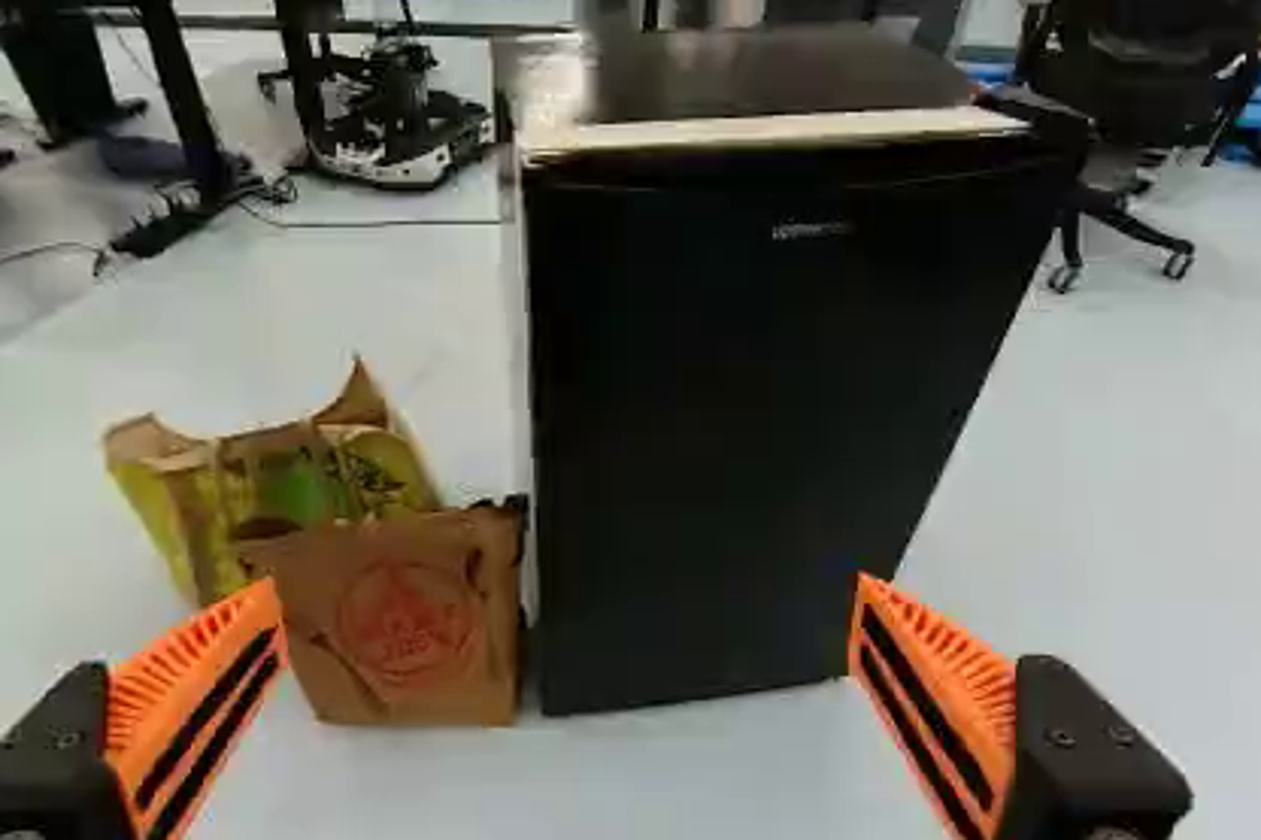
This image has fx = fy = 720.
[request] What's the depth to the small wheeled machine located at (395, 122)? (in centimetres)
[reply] about 245 cm
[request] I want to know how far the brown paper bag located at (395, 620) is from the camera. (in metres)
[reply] about 0.94 m
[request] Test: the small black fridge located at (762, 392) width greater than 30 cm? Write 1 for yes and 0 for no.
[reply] 1
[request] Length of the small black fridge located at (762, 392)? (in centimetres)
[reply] about 82 cm
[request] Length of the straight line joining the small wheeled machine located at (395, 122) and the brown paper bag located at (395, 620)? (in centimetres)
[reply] about 203 cm
